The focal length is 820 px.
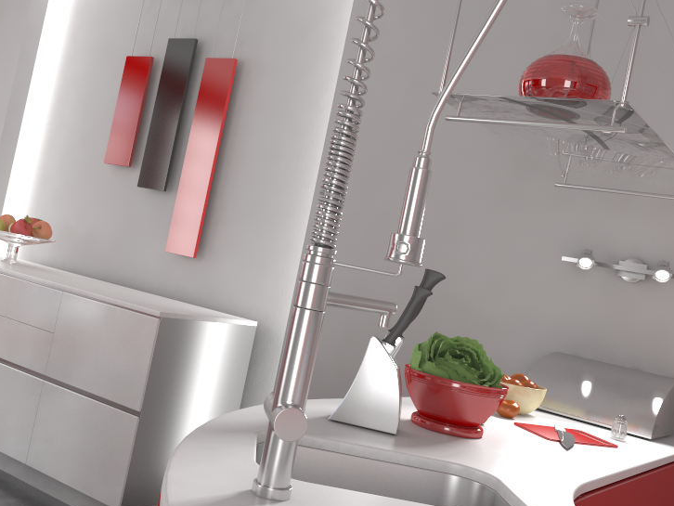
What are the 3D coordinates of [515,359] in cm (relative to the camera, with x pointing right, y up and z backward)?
(63, -37, -289)

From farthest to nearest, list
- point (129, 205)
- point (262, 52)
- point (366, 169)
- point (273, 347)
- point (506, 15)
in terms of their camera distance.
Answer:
1. point (129, 205)
2. point (262, 52)
3. point (273, 347)
4. point (366, 169)
5. point (506, 15)

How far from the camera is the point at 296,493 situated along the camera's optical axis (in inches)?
41.2

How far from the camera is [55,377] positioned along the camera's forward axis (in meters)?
3.50

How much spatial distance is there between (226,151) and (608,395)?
7.54ft

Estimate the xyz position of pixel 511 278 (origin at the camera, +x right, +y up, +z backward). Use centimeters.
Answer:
(62, -9, -294)

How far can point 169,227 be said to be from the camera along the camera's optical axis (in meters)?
4.21

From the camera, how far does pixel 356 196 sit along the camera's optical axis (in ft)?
11.0

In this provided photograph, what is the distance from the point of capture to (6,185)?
4.84 metres

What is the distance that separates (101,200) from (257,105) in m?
1.14

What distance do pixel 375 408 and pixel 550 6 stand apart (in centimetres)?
198

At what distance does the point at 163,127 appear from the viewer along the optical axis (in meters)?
4.25

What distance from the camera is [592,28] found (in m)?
2.70

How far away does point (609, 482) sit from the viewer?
5.44ft

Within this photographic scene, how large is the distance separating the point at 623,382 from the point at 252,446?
5.18ft

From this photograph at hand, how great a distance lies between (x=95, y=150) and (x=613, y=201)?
9.71ft

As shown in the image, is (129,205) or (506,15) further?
(129,205)

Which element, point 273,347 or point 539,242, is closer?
point 539,242

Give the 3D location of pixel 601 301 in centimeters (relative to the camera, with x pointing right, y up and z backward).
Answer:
(88, -16, -276)

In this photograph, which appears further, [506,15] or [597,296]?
[506,15]

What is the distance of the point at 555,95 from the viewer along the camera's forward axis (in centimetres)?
186

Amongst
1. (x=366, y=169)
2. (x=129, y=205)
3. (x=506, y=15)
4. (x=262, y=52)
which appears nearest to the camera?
(x=506, y=15)

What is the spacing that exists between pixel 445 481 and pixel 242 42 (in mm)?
3096
